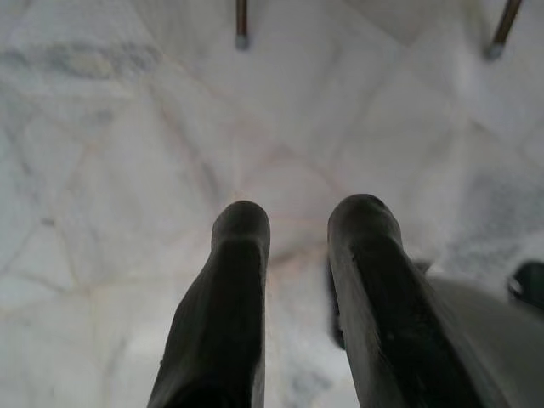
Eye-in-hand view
Guess how far the spot at <104, 136> is from the lens. Round it. Write numbers in words.
twenty-seven inches
Tell me the distance from the camera to the spot at <322, 345>. Round it. Write numbers in words.
twenty-five inches
I need to know if the spot at <399, 155> is closer than 17 inches to the camera. Yes or no?
no
Depth reading at the spot at <31, 337>? Round it. Write numbers in words.
twenty-eight inches
Does the spot at <530, 101> or the spot at <66, 243> sit farther from the camera?
the spot at <66, 243>
The spot at <290, 172> is how far from the camera? Round it. Write numbers in words.
twenty-five inches
